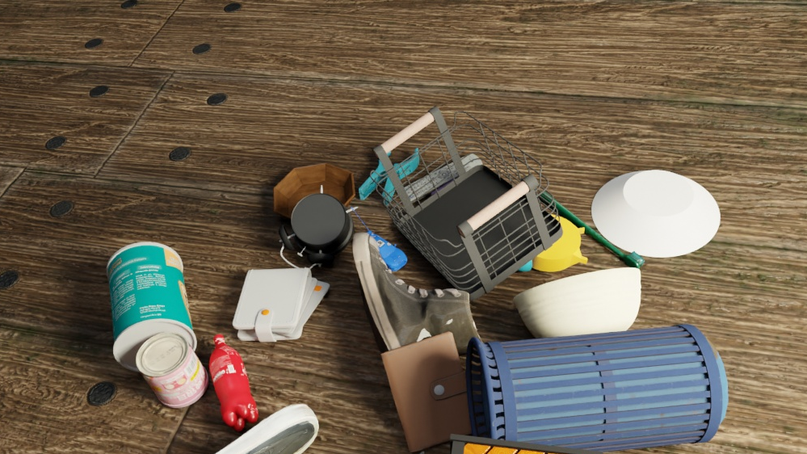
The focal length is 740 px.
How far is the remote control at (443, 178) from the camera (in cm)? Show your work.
Edges: (408, 195), (477, 155)
Real span across the view ≈ 12.3 cm
Apparent span = √((477 − 408)² + (195 − 155)²) = 80 px
Depth = focal length × real span / apparent span = 740 × 12.3 / 80 = 113.8 cm
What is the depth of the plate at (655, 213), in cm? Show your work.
Edges: (591, 214), (721, 214)
Real span across the view ≈ 18.2 cm
Apparent span = 721 − 591 = 130 px
Depth = focal length × real span / apparent span = 740 × 18.2 / 130 = 103.6 cm
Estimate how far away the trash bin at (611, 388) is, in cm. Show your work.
Edges: (468, 399), (727, 383)
Real span across the view ≈ 27.6 cm
Apparent span = √((727 − 468)² + (399 − 383)²) = 259 px
Depth = focal length × real span / apparent span = 740 × 27.6 / 259 = 78.9 cm
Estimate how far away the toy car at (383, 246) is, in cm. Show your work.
Edges: (356, 206), (401, 268)
Real span across the view ≈ 10.8 cm
Apparent span = √((401 − 356)² + (268 − 206)²) = 77 px
Depth = focal length × real span / apparent span = 740 × 10.8 / 77 = 103.8 cm
